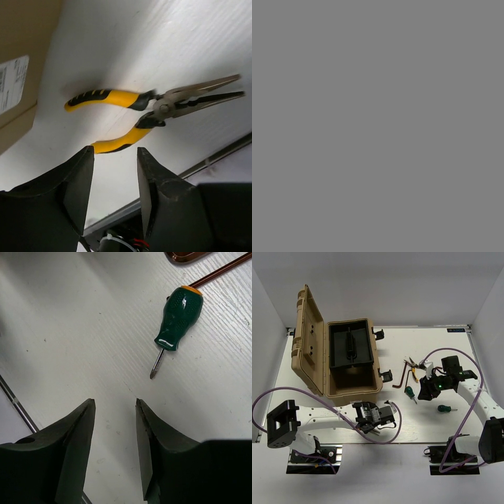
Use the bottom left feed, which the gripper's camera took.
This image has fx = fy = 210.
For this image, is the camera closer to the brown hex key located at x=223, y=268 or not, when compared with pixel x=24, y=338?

yes

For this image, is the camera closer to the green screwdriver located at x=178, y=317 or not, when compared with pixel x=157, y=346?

yes

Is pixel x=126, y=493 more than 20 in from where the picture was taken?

no

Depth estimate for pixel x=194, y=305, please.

I'd estimate 18.7 cm.

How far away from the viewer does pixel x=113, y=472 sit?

Its depth is about 27.5 cm.

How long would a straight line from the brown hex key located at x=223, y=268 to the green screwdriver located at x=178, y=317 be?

About 6.4 cm, straight-line.

